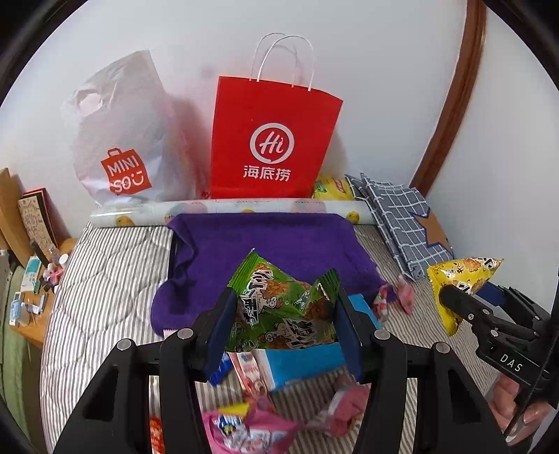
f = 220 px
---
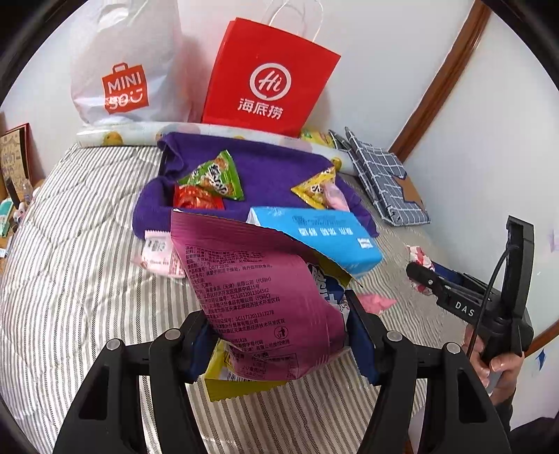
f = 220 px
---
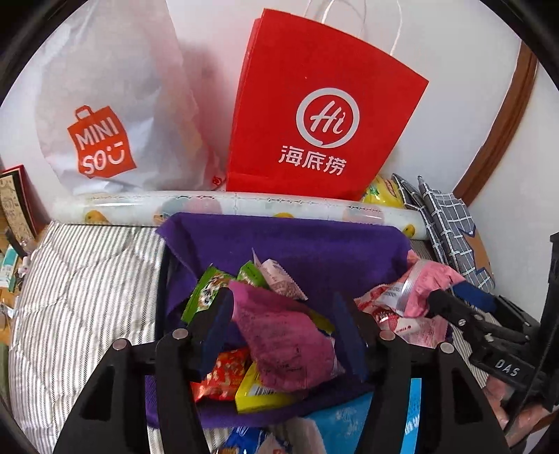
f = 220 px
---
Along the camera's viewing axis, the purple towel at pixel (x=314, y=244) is 28.6 cm out.
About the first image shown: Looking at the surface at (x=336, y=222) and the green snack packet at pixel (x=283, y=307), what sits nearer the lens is the green snack packet at pixel (x=283, y=307).
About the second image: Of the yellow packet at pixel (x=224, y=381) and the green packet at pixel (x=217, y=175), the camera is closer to the yellow packet.
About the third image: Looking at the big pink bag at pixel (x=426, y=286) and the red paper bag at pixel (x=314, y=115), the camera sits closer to the big pink bag.
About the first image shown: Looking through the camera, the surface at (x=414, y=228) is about 50.0 cm away.
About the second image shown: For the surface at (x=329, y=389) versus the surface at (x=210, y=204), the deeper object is the surface at (x=210, y=204).
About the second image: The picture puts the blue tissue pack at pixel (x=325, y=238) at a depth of 22.8 cm.
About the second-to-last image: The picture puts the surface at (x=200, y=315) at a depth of 8.7 cm.
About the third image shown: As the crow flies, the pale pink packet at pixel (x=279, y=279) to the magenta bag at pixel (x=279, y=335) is 6.2 cm.
